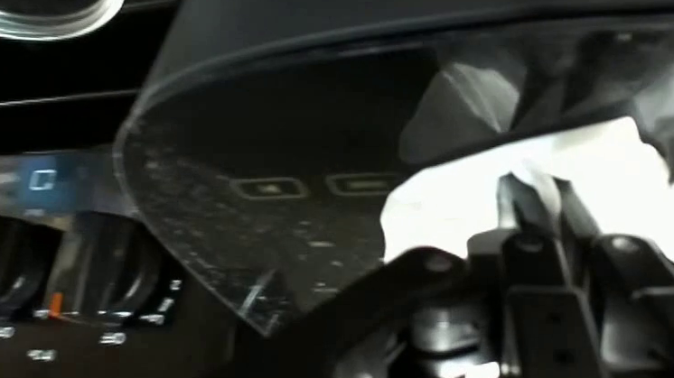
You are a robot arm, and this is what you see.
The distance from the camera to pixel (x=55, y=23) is three hundred ninety millimetres.
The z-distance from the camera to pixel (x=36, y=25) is three hundred ninety-three millimetres.
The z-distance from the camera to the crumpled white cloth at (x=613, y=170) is one hundred forty-eight millimetres.
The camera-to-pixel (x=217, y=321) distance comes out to three hundred thirty-two millimetres.
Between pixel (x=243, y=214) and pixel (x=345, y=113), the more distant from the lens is pixel (x=243, y=214).
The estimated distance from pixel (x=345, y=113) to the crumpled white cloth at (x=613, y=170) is sixty-seven millimetres.
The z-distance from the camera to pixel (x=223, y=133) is one hundred eighty-eight millimetres.
